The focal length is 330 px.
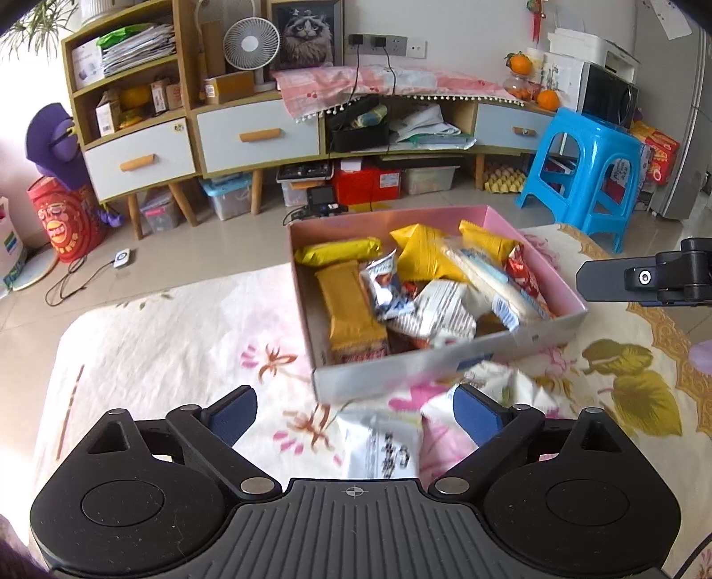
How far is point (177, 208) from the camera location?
1003 millimetres

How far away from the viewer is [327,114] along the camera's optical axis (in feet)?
2.878

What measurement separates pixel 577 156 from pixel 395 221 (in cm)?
137.8

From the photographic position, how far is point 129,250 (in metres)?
0.929

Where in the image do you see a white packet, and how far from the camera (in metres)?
(383, 446), 0.207 metres

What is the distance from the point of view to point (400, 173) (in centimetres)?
108.3

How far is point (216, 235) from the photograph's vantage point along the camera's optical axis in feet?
3.277

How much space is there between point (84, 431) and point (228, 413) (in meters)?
0.234

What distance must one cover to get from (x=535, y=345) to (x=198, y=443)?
26.9 centimetres

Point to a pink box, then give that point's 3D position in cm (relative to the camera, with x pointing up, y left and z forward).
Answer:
(445, 370), at (-4.7, -6.8, 24.4)

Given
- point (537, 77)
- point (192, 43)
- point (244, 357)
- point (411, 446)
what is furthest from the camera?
point (537, 77)

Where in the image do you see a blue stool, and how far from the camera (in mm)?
(588, 178), 809 mm

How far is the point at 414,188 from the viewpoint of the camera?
1160mm

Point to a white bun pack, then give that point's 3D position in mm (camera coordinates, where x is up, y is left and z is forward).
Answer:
(490, 281), at (21, -106, 249)

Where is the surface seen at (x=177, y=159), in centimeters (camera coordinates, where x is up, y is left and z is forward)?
(44.8, 53.7, 82.3)

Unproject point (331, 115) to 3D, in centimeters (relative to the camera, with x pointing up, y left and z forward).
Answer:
(58.0, 7.3, 87.9)

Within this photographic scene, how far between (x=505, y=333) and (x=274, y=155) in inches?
36.30

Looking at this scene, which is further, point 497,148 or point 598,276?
point 497,148

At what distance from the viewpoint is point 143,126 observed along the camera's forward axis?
71.9 centimetres

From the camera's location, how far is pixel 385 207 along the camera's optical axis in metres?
1.100

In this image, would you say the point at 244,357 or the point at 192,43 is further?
the point at 192,43
